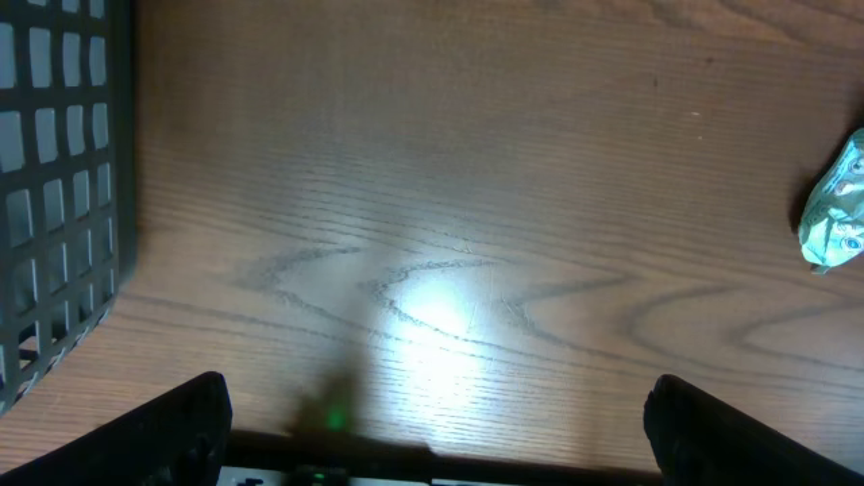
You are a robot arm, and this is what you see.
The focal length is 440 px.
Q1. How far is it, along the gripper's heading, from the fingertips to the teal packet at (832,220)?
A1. Roughly 8.1 in ahead of the tips.

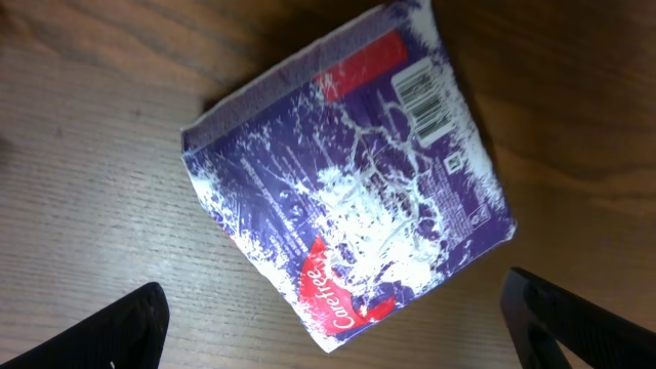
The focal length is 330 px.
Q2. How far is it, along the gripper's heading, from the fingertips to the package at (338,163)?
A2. Roughly 2.1 in ahead of the tips.

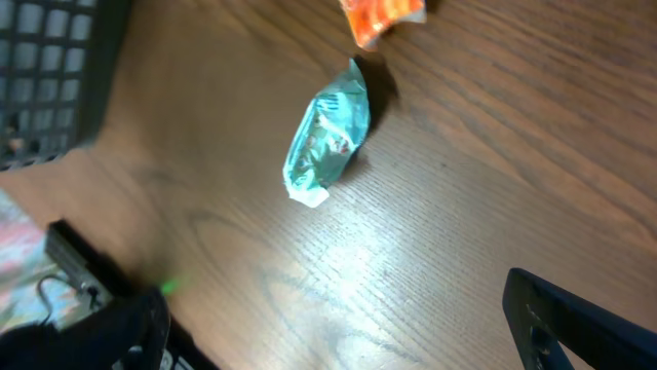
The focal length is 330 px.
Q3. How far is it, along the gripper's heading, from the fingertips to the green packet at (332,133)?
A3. Roughly 7.2 in ahead of the tips.

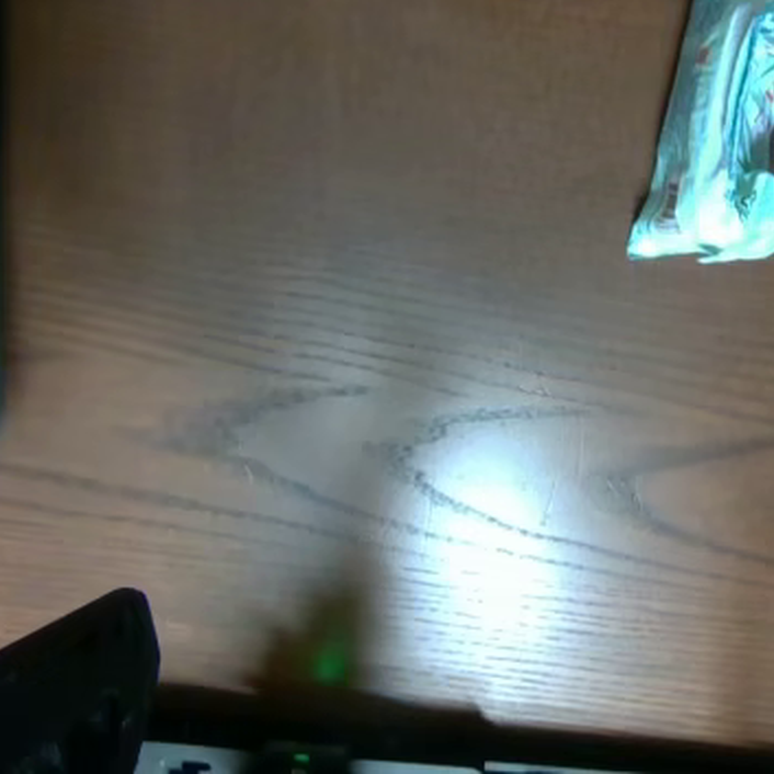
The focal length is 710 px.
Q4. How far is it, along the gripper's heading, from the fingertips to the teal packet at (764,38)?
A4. Roughly 8.0 in ahead of the tips.

